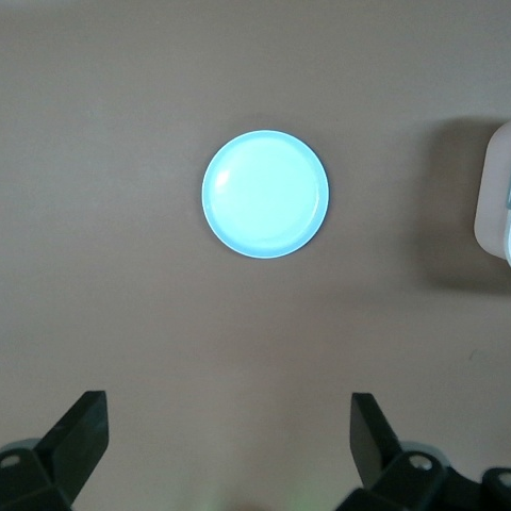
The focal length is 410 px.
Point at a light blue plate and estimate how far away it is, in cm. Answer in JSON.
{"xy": [264, 188], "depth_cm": 61.5}
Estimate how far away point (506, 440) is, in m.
0.67
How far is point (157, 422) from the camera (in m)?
0.69
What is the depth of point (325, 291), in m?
0.64
